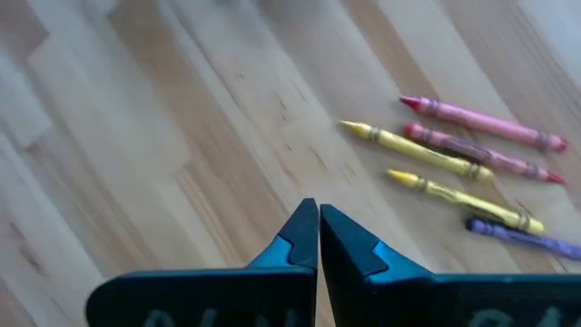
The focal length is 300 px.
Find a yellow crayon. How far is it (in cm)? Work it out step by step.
Location: (378, 135)
Edges: (339, 121), (491, 177)
Span in the image = √((491 - 339)² + (177 - 121)²) = 162 px
Physical span ≈ 9.5 cm
Depth = focal length · physical span / span in the image = 300 · 9.5 / 162 = 17.6 cm
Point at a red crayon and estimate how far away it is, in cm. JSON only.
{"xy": [519, 133], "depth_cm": 16.7}
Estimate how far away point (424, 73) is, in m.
0.174
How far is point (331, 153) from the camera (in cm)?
19.0
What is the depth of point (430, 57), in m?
0.172
